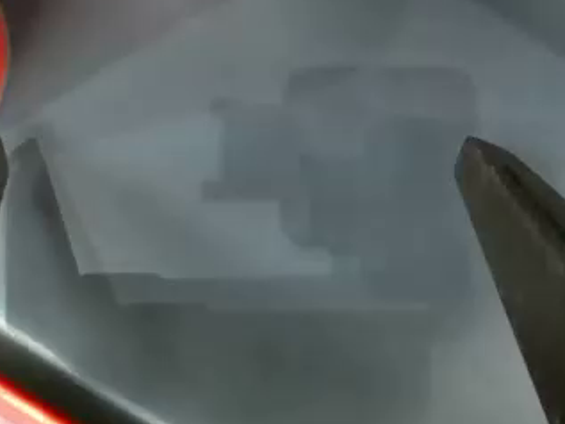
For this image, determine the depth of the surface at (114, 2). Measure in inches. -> 5.5 in.
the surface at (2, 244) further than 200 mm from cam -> No.
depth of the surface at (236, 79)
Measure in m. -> 0.146 m.
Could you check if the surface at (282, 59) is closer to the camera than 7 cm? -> No.
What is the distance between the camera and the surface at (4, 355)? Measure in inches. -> 5.1 in.
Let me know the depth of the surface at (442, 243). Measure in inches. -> 6.0 in.
